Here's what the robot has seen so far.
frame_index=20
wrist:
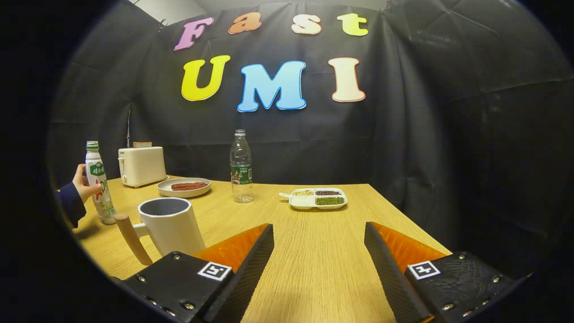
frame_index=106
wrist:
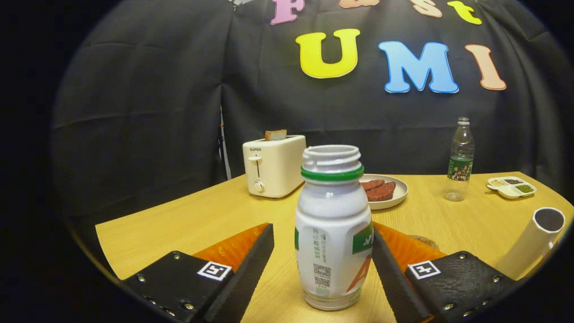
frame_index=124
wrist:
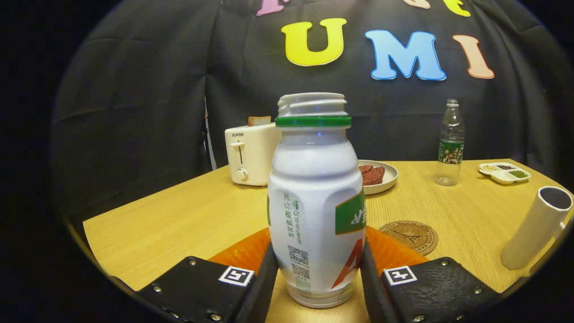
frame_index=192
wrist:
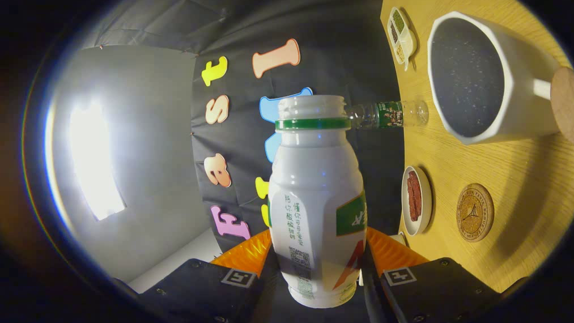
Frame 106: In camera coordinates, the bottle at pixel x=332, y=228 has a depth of 0.098 meters.
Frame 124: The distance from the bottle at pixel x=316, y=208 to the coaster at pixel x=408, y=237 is 0.198 meters.
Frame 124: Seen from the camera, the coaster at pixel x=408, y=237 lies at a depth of 0.185 meters.
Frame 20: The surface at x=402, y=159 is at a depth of 0.713 meters.
